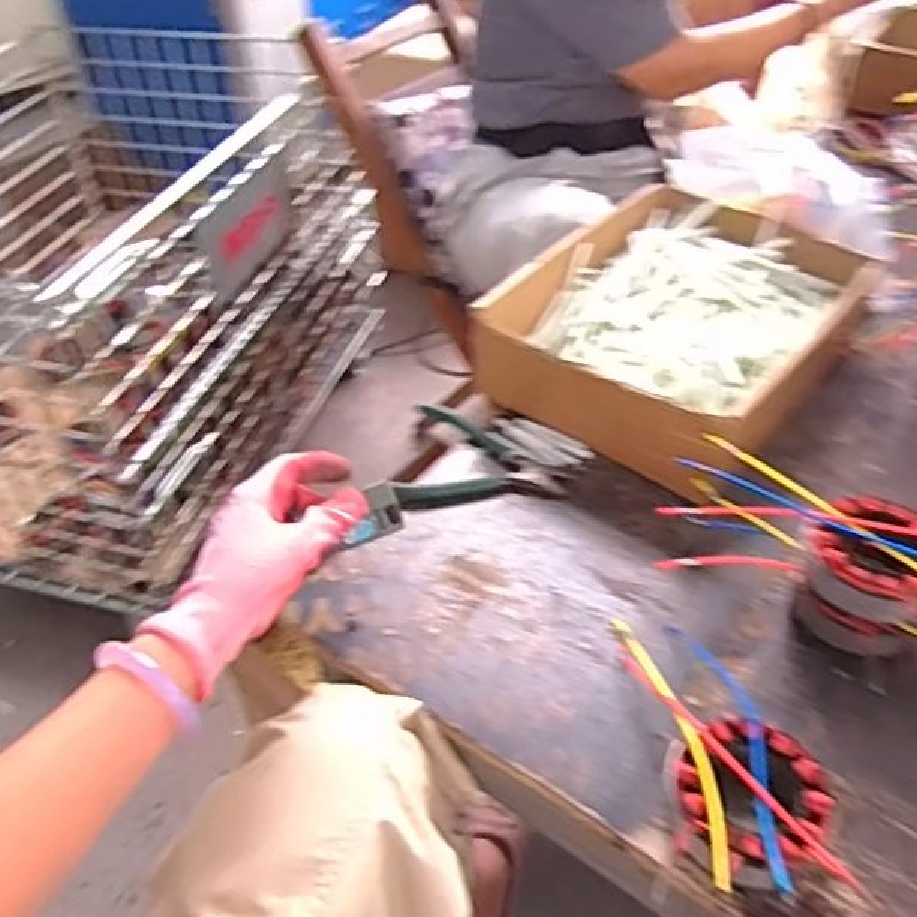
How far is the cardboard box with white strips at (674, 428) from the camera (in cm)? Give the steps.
Edge pixels: (519, 270), (801, 407)
Real size ≈ 28.7 cm
Apparent size = √((801 - 519)² + (407 - 270)²) = 314 px
Focal length ≈ 860 px
Distance from the camera = focal length · real size / apparent size = 860 · 28.7 / 314 = 78.6 cm
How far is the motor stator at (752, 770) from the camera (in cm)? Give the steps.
Edge pixels: (615, 620), (860, 888)
Real size ≈ 21.8 cm
Apparent size = √((860 - 615)² + (888 - 620)²) = 363 px
Distance from the camera = focal length · real size / apparent size = 860 · 21.8 / 363 = 51.6 cm
